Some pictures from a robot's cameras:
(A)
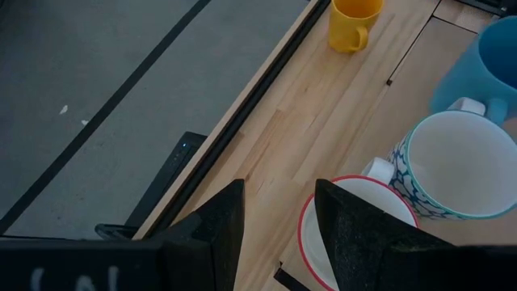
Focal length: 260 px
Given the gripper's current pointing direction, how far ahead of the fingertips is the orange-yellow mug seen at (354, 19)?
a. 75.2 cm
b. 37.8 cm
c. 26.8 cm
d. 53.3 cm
b
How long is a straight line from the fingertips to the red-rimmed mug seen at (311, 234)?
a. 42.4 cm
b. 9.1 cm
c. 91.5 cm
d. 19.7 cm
b
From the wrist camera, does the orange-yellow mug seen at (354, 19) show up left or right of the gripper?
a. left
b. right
b
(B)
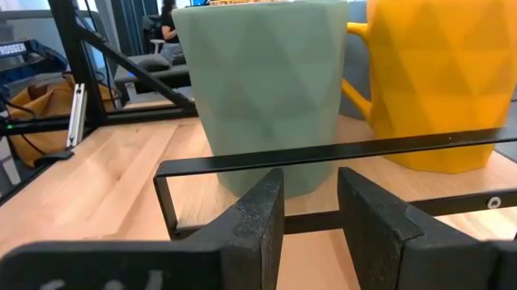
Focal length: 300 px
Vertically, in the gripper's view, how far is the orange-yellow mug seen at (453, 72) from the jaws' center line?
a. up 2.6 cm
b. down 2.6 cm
a
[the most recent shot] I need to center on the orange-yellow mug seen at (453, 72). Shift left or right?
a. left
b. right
b
